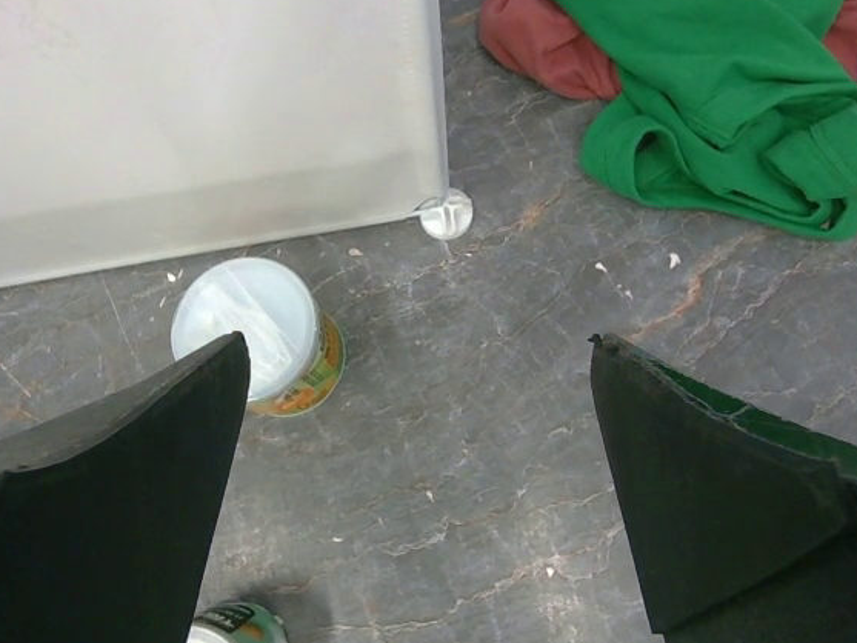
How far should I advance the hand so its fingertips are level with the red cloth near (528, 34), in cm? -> About 29.9 cm
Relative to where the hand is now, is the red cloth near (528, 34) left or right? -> Right
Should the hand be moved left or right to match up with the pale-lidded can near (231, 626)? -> Left
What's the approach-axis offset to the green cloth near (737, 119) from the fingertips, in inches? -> About 8.3 in
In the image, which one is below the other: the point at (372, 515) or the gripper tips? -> The point at (372, 515)
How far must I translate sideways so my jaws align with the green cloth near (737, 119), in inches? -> Right 7.3 in
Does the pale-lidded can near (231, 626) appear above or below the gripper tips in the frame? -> Below
